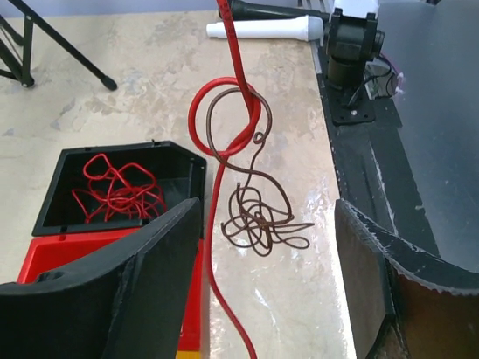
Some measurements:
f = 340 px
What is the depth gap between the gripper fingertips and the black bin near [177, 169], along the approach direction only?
225 millimeters.

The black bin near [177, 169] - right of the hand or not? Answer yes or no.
No.

